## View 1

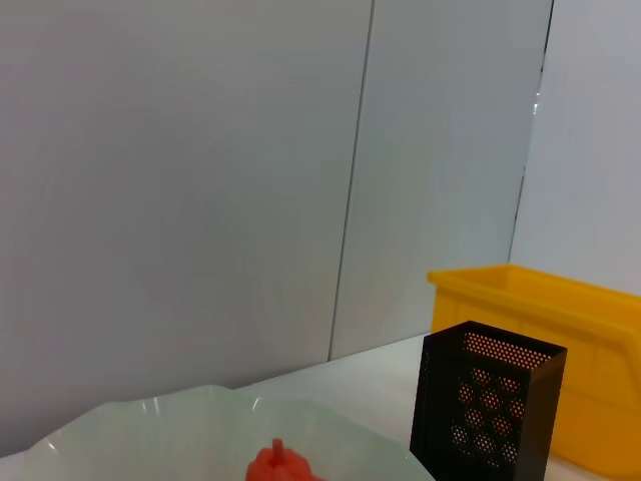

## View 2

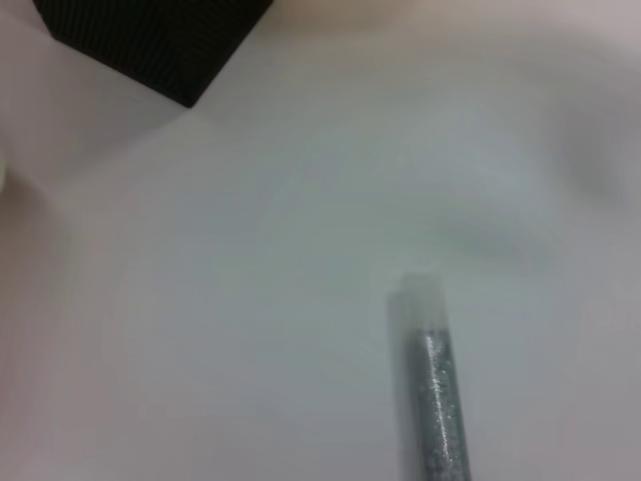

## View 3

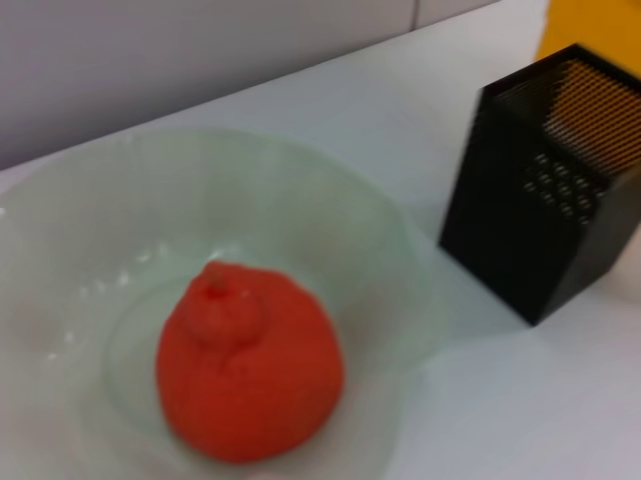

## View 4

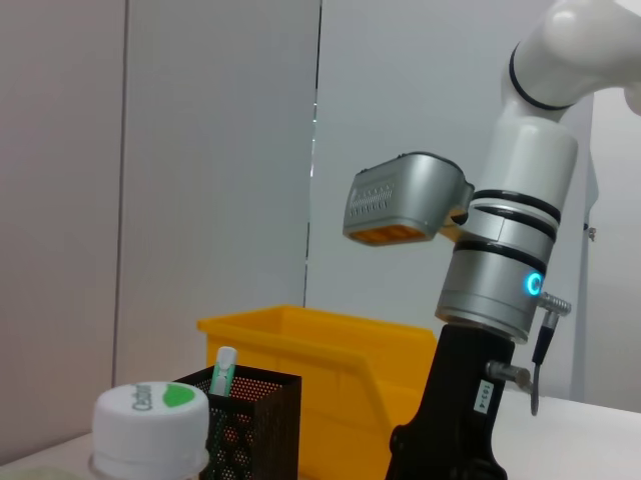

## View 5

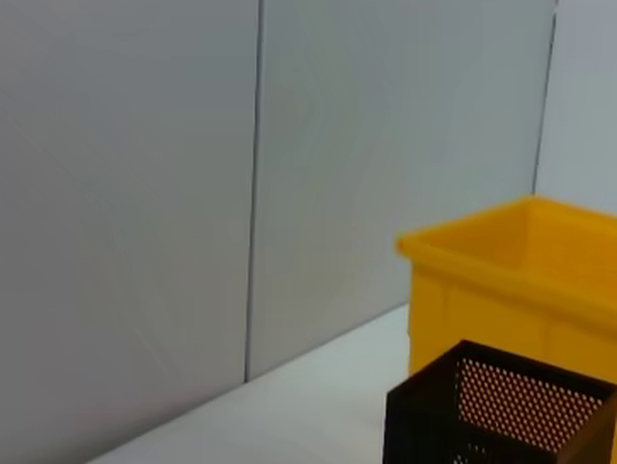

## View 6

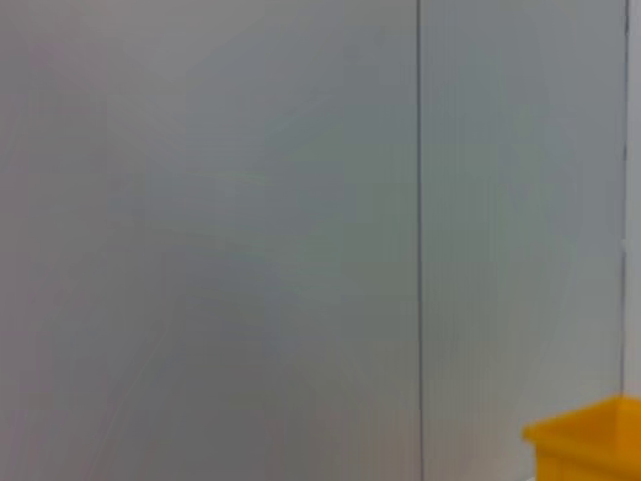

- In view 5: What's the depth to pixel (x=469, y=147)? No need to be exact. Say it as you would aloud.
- Eight hundred forty-two millimetres
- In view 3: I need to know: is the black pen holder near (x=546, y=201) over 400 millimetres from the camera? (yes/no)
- No
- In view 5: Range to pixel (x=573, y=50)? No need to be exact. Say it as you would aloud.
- Nine hundred fifteen millimetres
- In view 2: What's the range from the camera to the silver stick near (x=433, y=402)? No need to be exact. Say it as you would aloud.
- Two hundred two millimetres
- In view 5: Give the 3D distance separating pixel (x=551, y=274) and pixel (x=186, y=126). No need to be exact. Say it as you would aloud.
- Two hundred fifty-one millimetres
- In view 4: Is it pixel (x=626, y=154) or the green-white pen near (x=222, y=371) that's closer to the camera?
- The green-white pen near (x=222, y=371)
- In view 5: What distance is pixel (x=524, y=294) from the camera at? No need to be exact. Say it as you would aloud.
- Five hundred twenty-five millimetres
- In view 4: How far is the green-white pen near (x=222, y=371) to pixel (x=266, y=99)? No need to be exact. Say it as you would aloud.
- Five hundred eleven millimetres
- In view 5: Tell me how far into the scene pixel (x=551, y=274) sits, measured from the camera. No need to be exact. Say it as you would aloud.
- Six hundred fifty-seven millimetres
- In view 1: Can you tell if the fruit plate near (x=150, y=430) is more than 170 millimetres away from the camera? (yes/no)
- Yes
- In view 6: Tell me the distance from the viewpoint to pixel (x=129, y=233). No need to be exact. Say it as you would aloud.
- Four hundred seventy-eight millimetres
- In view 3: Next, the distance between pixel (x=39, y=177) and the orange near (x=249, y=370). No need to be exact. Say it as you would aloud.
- One hundred fifty millimetres
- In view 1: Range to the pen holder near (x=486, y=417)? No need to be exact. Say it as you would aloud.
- Three hundred seventy-nine millimetres
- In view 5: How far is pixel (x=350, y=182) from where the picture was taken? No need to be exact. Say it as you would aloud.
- Seven hundred twelve millimetres
